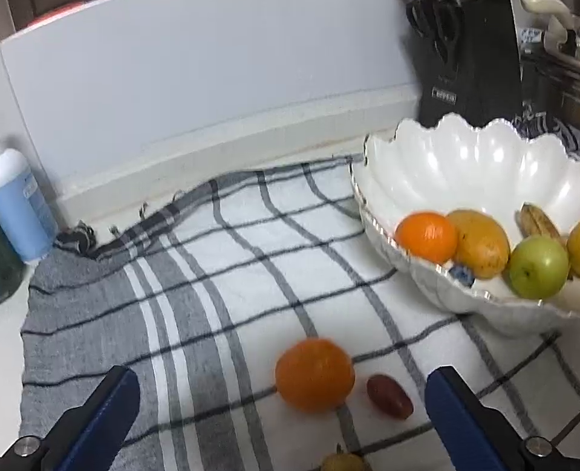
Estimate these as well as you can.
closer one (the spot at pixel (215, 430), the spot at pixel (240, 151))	the spot at pixel (215, 430)
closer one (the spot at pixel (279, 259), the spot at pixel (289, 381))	the spot at pixel (289, 381)
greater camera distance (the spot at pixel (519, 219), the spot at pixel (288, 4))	the spot at pixel (288, 4)
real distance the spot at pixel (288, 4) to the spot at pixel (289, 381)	40.7 centimeters
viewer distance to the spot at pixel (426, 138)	37.0 centimeters
